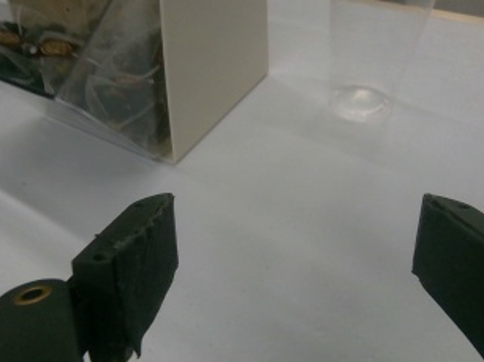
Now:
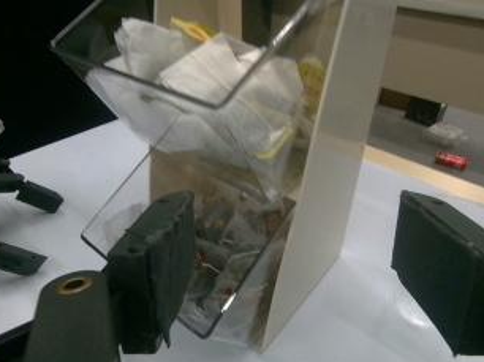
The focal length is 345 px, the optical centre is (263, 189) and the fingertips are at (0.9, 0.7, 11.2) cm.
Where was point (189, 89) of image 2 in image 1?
out of view
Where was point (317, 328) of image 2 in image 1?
[241, 138]
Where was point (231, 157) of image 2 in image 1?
out of view
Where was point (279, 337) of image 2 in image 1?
[195, 150]
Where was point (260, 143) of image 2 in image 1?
out of view
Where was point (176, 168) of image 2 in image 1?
out of view
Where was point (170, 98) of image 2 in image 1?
out of view
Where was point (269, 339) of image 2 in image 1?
[181, 150]
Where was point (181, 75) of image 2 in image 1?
out of view
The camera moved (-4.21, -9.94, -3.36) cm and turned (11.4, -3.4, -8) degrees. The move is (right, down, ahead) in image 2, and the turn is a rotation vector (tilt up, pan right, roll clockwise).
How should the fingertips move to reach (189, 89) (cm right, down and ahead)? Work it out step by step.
In image 1: out of view, so can't triangulate
Estimated depth ~ 16.5 cm
Right of the camera = (x - centre x) * depth / focal length = (189 - 263) * 16.5 / 345 = -3.5 cm
Down from the camera = (y - centre y) * depth / focal length = (89 - 189) * 16.5 / 345 = -4.8 cm
From the fingertips = (right, down, depth) - fingertips = (-3.5, -4.8, 16.5) - (0.9, 0.7, 11.2) = (-4.4, -5.5, 5.3) cm
Between the fingers? no
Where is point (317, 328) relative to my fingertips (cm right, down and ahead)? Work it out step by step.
In image 1: (241, 138)
Lens distortion: small
With the camera's turn undone = (241, 138) rotated by (-11.4, 3.4, 8) degrees = (264, 206)
Shift in y = 206 - 328 = -122 px
Pixels from centre = 206 - 189 = 17 px
Depth = (focal length * move down - pixels from centre * move ahead) / shift = (345 * (-9.94) - 17 * (-3.36)) / (-122) = (-3429.3 - (-57.12)) / (-122) = -3372.18 / (-122) = 27.6 cm
Right of the camera = (x - centre x) * depth / focal length = (317 - 263) * 27.6 / 345 = 4.3 cm
Down from the camera = (y - centre y) * depth / focal length = (328 - 189) * 27.6 / 345 = 11.1 cm
From the fingertips = (right, down, depth) - fingertips = (4.3, 11.1, 27.6) - (0.9, 0.7, 11.2) = (3.4, 10.4, 16.4) cm
Between the fingers? no
